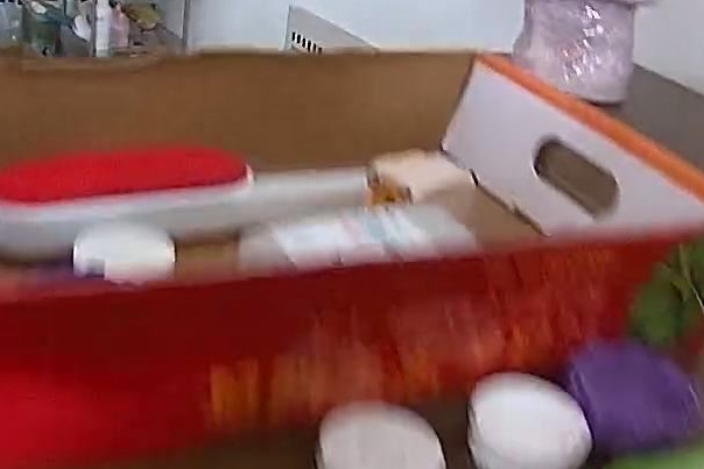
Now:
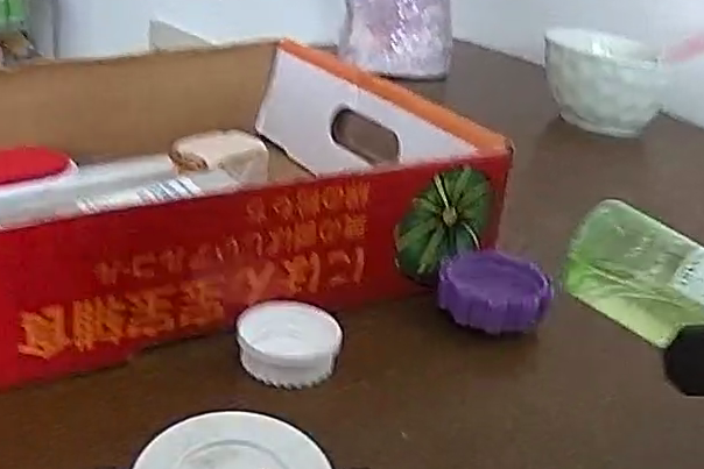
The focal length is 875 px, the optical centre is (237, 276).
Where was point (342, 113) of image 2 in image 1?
[548, 144]
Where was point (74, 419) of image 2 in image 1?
out of view
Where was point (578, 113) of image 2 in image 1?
out of view
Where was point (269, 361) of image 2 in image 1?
[495, 451]
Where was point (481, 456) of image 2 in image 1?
out of view
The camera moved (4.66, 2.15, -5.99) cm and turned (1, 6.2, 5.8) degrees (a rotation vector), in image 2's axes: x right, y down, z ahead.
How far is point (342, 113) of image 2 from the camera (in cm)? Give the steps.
In image 1: (548, 144)
Lens distortion: too large to triangulate
Depth ~ 51.8 cm
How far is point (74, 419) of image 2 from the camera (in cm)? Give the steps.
In image 1: out of view, so can't triangulate
Depth ~ 31.7 cm
